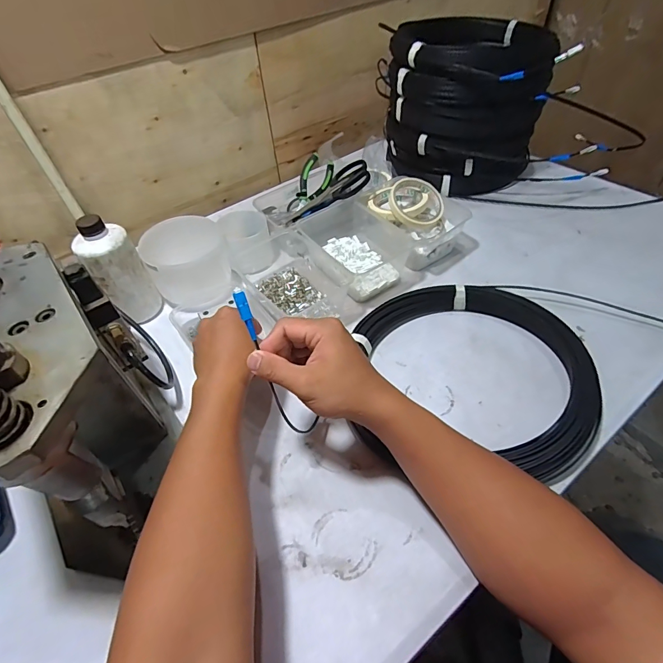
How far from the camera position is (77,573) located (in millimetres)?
375

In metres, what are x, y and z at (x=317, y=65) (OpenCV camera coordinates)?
(-0.032, -0.596, 0.885)

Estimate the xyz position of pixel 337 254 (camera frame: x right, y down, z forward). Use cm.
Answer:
(1.0, -12.7, 64.6)

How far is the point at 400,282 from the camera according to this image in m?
0.626

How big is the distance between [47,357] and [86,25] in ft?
2.059

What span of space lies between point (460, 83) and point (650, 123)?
0.829m

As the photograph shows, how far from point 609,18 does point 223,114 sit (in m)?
1.068

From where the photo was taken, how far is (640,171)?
3.850 feet

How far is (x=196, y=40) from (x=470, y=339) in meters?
0.717

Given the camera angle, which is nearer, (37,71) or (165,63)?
(37,71)

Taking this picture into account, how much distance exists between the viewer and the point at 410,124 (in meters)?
0.709

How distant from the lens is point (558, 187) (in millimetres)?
735

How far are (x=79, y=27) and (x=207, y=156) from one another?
0.287 m

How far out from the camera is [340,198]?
0.669 m

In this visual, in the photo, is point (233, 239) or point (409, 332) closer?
point (409, 332)

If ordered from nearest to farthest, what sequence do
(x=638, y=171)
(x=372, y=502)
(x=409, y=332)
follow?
(x=372, y=502)
(x=409, y=332)
(x=638, y=171)

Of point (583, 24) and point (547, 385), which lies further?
point (583, 24)

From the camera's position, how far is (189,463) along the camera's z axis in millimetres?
315

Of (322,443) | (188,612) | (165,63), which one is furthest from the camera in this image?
(165,63)

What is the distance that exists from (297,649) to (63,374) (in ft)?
0.947

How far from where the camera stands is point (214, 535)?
277 mm

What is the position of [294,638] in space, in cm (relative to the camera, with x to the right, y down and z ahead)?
(-3.1, 26.2, 32.4)

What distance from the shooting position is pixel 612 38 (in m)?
1.076
